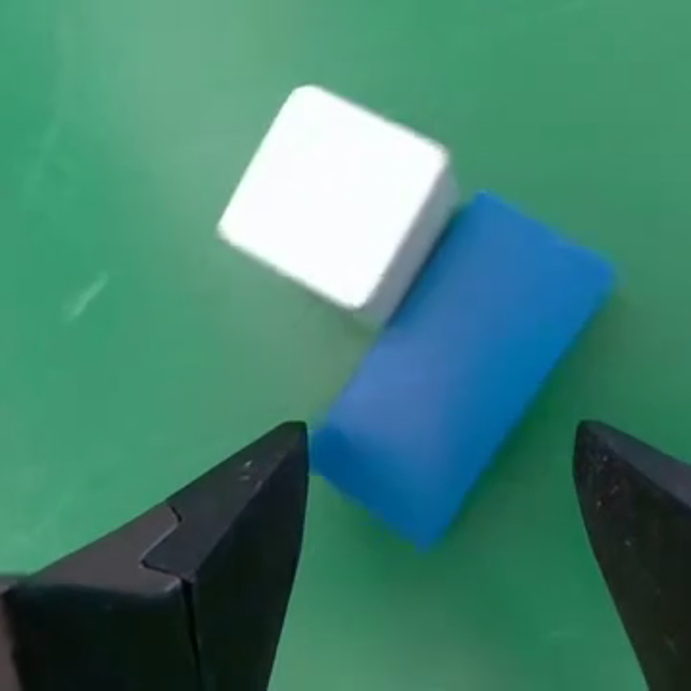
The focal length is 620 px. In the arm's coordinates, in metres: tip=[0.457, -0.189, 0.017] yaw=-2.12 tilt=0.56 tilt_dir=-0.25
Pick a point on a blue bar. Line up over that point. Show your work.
Blue bar: at (463, 365)
Spot straight below the gripper: (447, 459)
Gap right in the picture ≈ 0.003 m
Gap up in the picture ≈ 0.016 m
Picture right, in the arm's axes = (cos(yaw), sin(yaw)) = (cos(-2.12), sin(-2.12)) = (-0.522, -0.853)
Picture up, in the arm's axes = (-sin(yaw), cos(yaw)) = (0.853, -0.522)
Move = gap right * picture right + gap up * picture up = 0.003 * (-0.522, -0.853) + 0.016 * (0.853, -0.522) = (0.012, -0.011) m
Target = tip + move = (0.457, -0.189) + (0.012, -0.011) = (0.469, -0.200) m
Distance to move = sqrt(0.012^2 + (-0.011)^2) = 0.016 m
Lined up already (within 0.02 m)? 0.016 < 0.02, so yes
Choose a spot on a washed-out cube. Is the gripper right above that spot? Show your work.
Washed-out cube: at (338, 196)
Spot straight below the gripper: (447, 459)
Gap right in the picture ≈ -0.015 m
Gap up in the picture ≈ 0.041 m
Picture right, in the arm's axes = (cos(yaw), sin(yaw)) = (cos(-2.12), sin(-2.12)) = (-0.522, -0.853)
Picture up, in the arm's axes = (-sin(yaw), cos(yaw)) = (0.853, -0.522)
Move = gap right * picture right + gap up * picture up = -0.015 * (-0.522, -0.853) + 0.041 * (0.853, -0.522) = (0.043, -0.009) m
Target = tip + move = (0.457, -0.189) + (0.043, -0.009) = (0.500, -0.198) m
Distance to move = sqrt(0.043^2 + (-0.009)^2) = 0.044 m
Lined up (within 0.02 m)? 0.044 >= 0.02, so no
